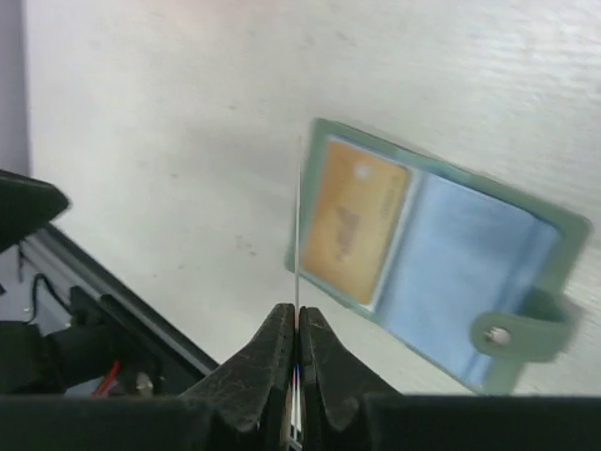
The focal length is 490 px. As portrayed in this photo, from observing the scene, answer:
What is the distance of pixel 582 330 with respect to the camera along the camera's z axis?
0.215 m

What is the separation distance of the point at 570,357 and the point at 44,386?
1.473 ft

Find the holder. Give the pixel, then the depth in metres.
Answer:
(471,266), 0.243 metres

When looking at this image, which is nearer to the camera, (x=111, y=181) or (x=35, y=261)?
(x=111, y=181)

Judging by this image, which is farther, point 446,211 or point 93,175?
point 93,175

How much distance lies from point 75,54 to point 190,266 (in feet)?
0.902

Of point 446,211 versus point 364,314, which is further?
point 364,314

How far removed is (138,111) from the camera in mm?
454

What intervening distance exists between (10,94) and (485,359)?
68.3 cm

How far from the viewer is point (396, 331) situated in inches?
10.88

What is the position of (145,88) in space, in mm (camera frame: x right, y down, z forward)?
(-136, -120, 439)

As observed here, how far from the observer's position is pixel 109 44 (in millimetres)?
473

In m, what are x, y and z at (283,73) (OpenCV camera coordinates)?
(-0.011, -0.098, 0.322)

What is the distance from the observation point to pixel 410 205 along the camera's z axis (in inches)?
10.42

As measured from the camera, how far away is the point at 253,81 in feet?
1.126

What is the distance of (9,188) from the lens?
21.6 centimetres

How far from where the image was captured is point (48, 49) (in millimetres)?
572

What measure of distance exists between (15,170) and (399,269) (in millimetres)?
635
